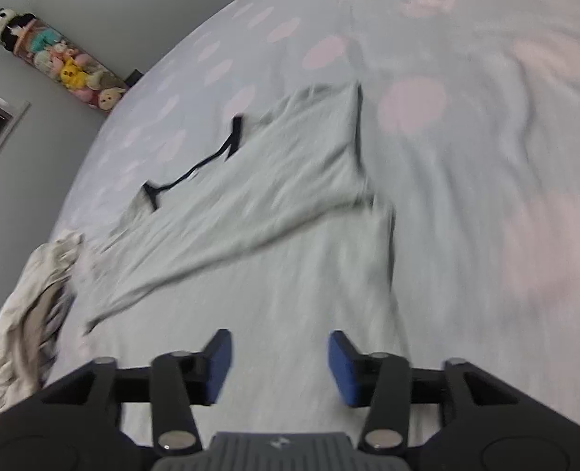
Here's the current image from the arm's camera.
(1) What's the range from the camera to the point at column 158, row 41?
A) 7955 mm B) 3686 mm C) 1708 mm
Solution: C
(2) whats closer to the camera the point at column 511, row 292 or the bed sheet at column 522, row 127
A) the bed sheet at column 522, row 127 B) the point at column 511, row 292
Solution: B
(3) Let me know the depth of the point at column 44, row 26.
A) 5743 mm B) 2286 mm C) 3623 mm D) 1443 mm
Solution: D
